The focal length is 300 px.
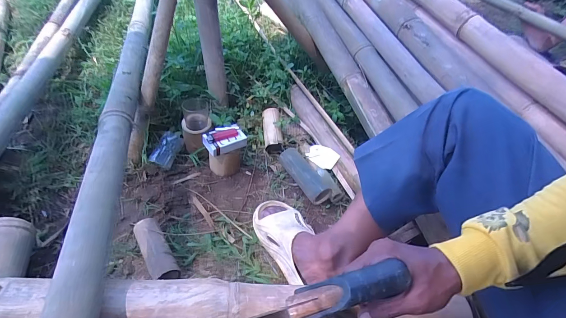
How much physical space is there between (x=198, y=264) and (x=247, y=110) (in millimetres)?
497

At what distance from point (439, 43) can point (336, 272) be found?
58.5 cm

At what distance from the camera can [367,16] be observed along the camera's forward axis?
2.704ft

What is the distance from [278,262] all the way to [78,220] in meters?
0.381

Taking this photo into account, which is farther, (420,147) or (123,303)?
(420,147)

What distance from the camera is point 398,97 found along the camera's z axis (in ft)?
2.370

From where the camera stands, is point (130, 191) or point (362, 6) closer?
point (130, 191)

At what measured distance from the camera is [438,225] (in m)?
0.657

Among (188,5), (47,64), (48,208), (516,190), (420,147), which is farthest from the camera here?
(188,5)

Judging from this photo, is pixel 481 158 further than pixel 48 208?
No

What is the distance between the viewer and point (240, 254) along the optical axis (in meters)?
0.657

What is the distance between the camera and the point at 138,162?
784 mm

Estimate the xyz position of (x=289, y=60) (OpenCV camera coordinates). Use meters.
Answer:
(0.023, -0.346, 1.041)

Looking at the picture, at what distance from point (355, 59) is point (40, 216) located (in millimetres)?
872

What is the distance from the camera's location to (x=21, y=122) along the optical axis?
789 millimetres

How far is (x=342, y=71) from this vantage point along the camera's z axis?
31.48 inches

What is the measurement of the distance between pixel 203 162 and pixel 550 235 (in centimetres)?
72.3

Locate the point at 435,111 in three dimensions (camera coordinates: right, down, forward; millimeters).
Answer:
(242, -76, 474)

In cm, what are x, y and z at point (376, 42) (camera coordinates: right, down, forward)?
(25.0, -31.4, 79.8)

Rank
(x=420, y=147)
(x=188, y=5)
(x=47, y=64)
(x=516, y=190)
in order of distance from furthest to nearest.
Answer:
(x=188, y=5)
(x=47, y=64)
(x=420, y=147)
(x=516, y=190)

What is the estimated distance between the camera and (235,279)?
24.24 inches

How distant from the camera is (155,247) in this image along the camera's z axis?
602 millimetres

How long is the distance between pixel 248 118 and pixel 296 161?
217mm
